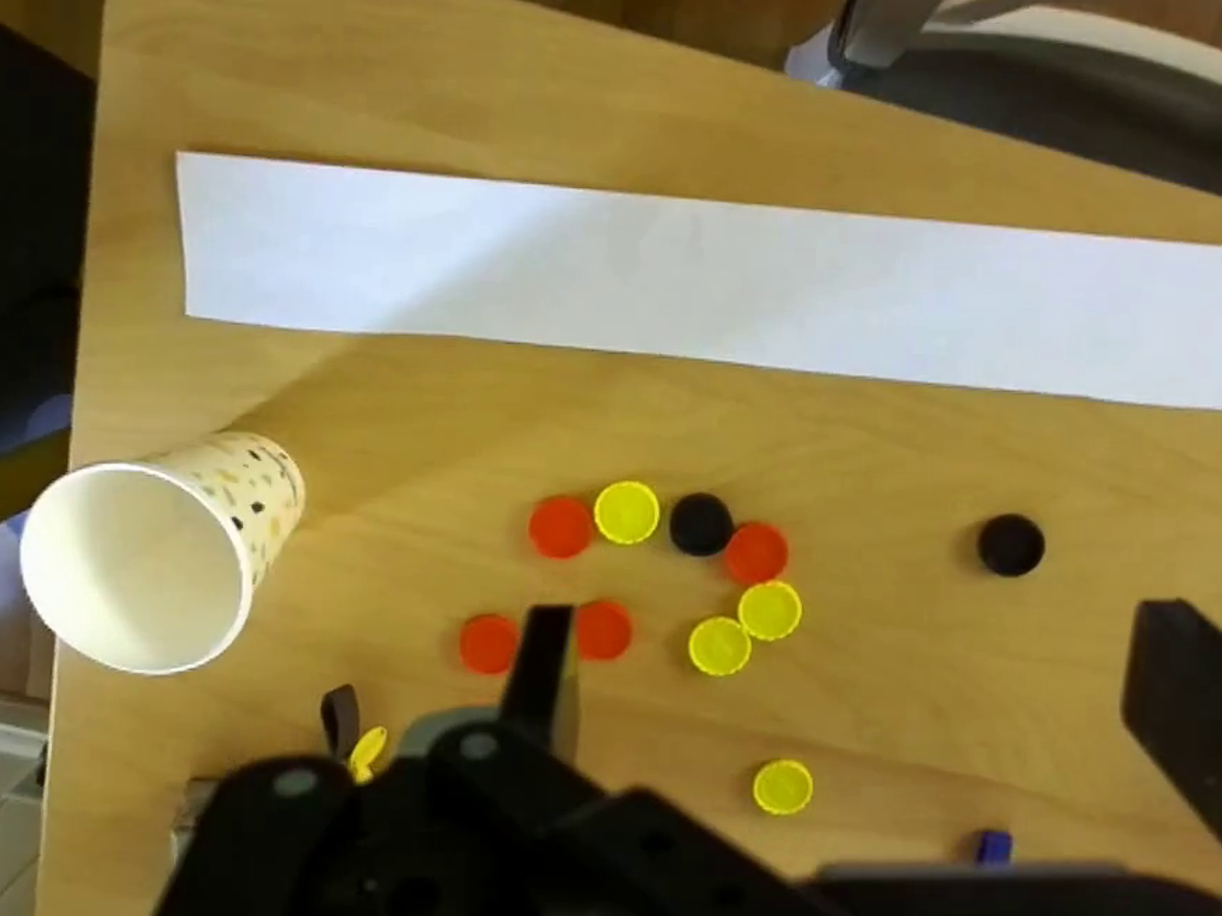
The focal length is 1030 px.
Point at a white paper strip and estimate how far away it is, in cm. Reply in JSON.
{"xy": [856, 288], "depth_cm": 47.7}
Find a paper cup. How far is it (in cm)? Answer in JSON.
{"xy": [146, 562], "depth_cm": 45.4}
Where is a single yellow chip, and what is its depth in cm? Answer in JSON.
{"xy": [784, 786], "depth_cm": 56.3}
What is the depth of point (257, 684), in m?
0.55
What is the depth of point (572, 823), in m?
0.10
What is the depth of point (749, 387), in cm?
49.4
